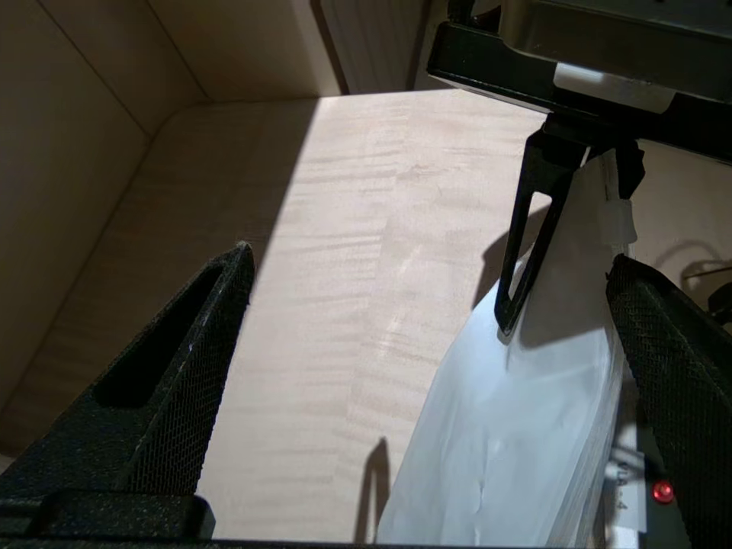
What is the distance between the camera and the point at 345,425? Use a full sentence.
The distance from the camera to the point at 345,425 is 0.262 m.
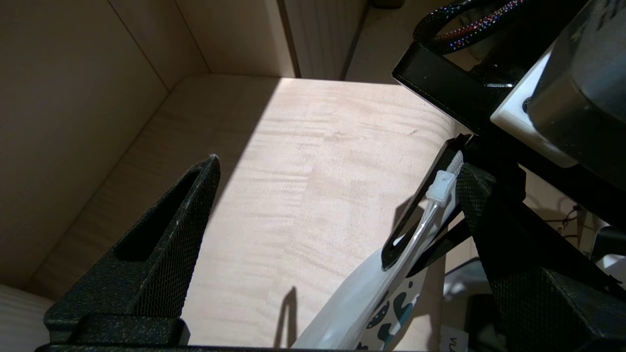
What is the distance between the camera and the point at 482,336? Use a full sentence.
The distance from the camera to the point at 482,336 is 0.653 m.
